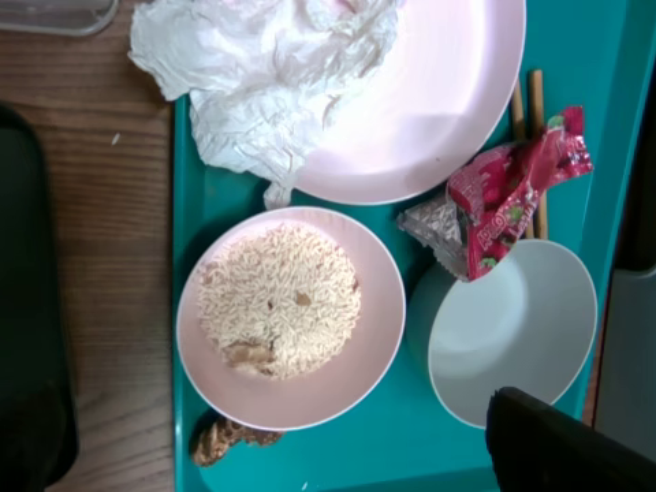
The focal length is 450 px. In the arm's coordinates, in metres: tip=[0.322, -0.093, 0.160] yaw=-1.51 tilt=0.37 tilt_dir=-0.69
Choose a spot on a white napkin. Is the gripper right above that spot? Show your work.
White napkin: at (271, 60)
Going straight down, the gripper lands at: (203, 258)
Offset right in the picture ≈ 0.036 m
Offset up in the picture ≈ 0.102 m
Picture right, in the arm's axes = (cos(yaw), sin(yaw)) = (cos(-1.51), sin(-1.51)) = (0.061, -0.998)
Picture up, in the arm's axes = (-sin(yaw), cos(yaw)) = (0.998, 0.061)
Move = offset right × picture right + offset up × picture up = 0.036 × (0.061, -0.998) + 0.102 × (0.998, 0.061) = (0.104, -0.030) m
Target = tip + move = (0.322, -0.093) + (0.104, -0.030) = (0.426, -0.123) m
Distance to move = √(0.104² + (-0.030)²) = 0.108 m
Lined up (within 0.02 m)? 0.108 ≥ 0.02, so no
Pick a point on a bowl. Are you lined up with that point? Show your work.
Bowl: at (293, 403)
Going straight down, the gripper lands at: (203, 258)
Offset right in the picture ≈ 0.046 m
Offset up in the picture ≈ -0.082 m
Picture right, in the arm's axes = (cos(yaw), sin(yaw)) = (cos(-1.51), sin(-1.51)) = (0.061, -0.998)
Picture up, in the arm's axes = (-sin(yaw), cos(yaw)) = (0.998, 0.061)
Move = offset right × picture right + offset up × picture up = 0.046 × (0.061, -0.998) + (-0.082) × (0.998, 0.061) = (-0.079, -0.051) m
Target = tip + move = (0.322, -0.093) + (-0.079, -0.051) = (0.243, -0.144) m
Distance to move = √((-0.079)² + (-0.051)²) = 0.094 m
Lined up (within 0.02 m)? 0.094 ≥ 0.02, so no
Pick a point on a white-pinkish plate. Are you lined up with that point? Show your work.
White-pinkish plate: at (410, 130)
Going straight down, the gripper lands at: (203, 258)
Offset right in the picture ≈ 0.124 m
Offset up in the picture ≈ 0.070 m
Picture right, in the arm's axes = (cos(yaw), sin(yaw)) = (cos(-1.51), sin(-1.51)) = (0.061, -0.998)
Picture up, in the arm's axes = (-sin(yaw), cos(yaw)) = (0.998, 0.061)
Move = offset right × picture right + offset up × picture up = 0.124 × (0.061, -0.998) + 0.070 × (0.998, 0.061) = (0.077, -0.119) m
Target = tip + move = (0.322, -0.093) + (0.077, -0.119) = (0.399, -0.212) m
Distance to move = √(0.077² + (-0.119)²) = 0.142 m
Lined up (within 0.02 m)? 0.142 ≥ 0.02, so no
